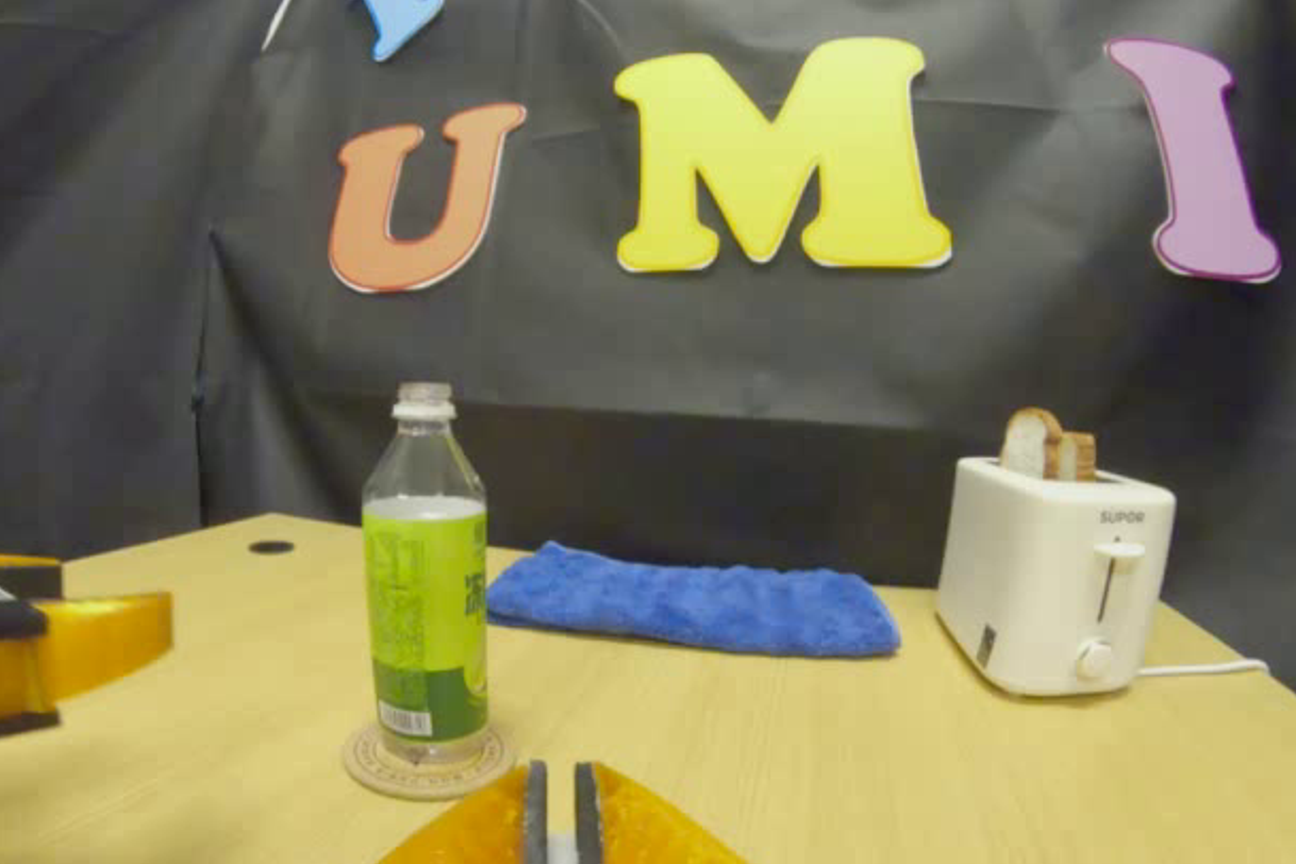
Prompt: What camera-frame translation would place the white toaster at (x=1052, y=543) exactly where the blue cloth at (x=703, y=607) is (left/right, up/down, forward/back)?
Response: Left: 19.7 cm, down: 7.7 cm, forward: 19.8 cm.

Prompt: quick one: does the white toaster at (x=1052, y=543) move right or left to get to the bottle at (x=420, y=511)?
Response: Left.

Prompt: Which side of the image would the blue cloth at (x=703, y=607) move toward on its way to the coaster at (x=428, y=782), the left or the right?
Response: Left.

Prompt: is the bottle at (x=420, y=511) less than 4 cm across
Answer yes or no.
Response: No.

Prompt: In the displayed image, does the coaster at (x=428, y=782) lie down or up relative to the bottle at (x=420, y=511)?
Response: Down.

